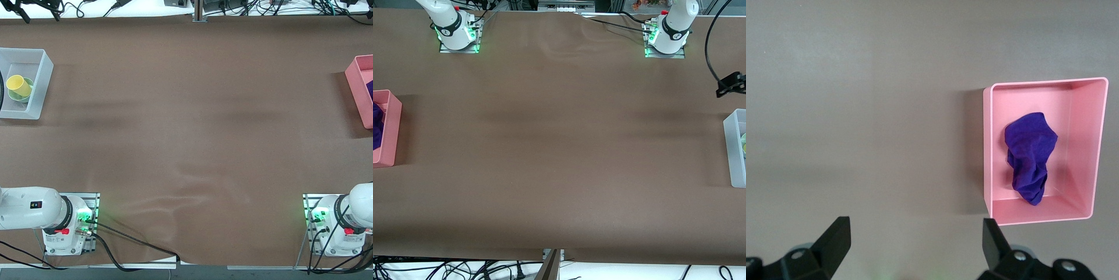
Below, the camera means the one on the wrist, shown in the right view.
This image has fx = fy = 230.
Question: What's the forward offset of the cloth @ (x=1030, y=155) from the fingertips along the tool axis?
(1) 103.1cm (2) 60.8cm (3) 35.9cm
Answer: (3) 35.9cm

Question: The cloth @ (x=1030, y=155), left of the hand or right of it?
(1) left (2) right
Answer: (2) right

Question: how far to the pink bin @ (x=988, y=151) from the fingertips
(1) 38.6cm (2) 20.2cm (3) 5.6cm (4) 10.6cm
Answer: (1) 38.6cm

